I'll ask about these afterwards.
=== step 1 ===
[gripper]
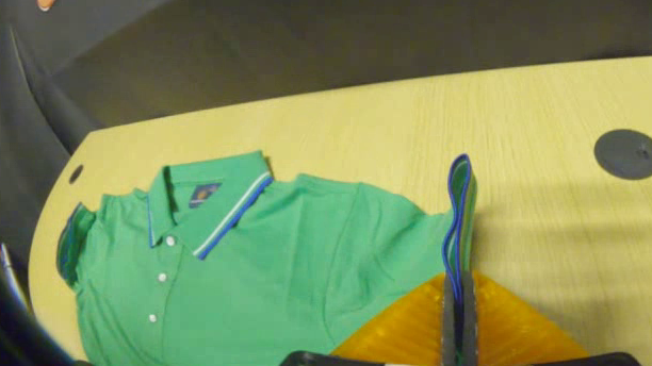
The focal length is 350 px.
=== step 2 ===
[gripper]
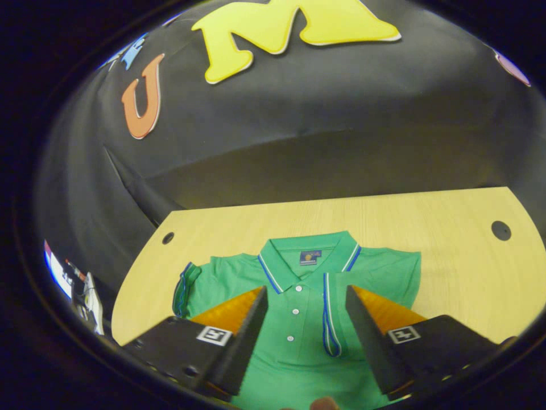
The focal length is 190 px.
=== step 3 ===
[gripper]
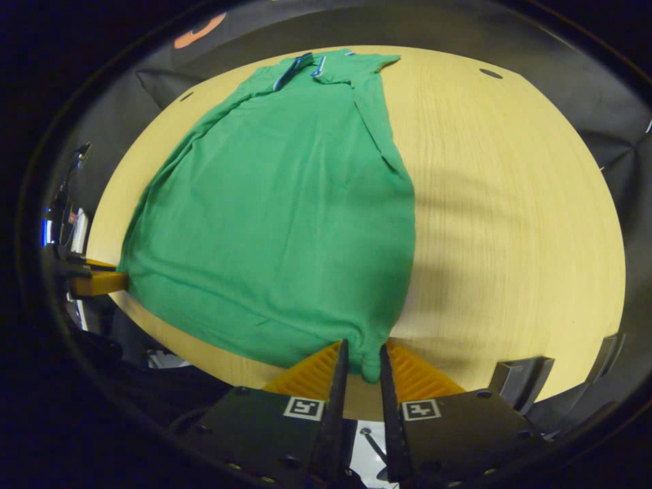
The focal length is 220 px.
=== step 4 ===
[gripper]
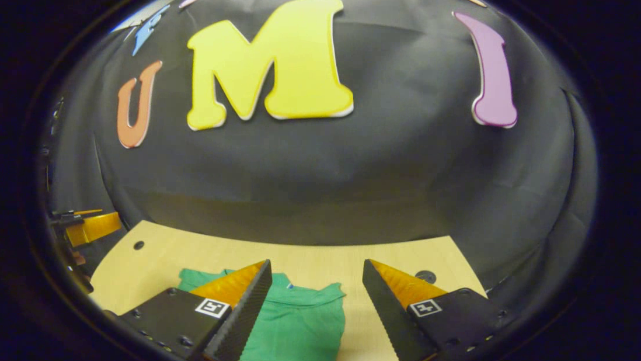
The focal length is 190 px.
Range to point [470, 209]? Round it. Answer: Around 0.36 metres.
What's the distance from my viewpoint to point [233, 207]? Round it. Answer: Around 0.39 metres.
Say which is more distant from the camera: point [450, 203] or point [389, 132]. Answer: Point [450, 203].
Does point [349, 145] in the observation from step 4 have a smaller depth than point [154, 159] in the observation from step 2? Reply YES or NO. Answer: YES.
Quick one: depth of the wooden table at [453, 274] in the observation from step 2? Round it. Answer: Around 0.15 metres.
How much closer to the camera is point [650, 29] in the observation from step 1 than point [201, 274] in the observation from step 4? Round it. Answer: 0.15 metres.
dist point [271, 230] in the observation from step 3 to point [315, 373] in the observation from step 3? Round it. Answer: Around 0.12 metres.
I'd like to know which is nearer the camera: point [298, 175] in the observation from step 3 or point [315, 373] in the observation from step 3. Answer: Point [315, 373] in the observation from step 3.
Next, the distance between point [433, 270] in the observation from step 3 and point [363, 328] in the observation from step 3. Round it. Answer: Around 0.07 metres.
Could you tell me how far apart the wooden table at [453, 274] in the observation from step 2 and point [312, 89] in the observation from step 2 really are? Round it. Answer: Around 0.39 metres.
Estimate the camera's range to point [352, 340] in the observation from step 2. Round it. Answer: Around 0.15 metres.
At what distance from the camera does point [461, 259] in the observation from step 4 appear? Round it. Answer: Around 0.34 metres.
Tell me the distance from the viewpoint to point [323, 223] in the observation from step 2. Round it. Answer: Around 0.35 metres.
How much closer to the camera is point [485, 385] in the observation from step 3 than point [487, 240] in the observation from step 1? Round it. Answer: 0.09 metres.
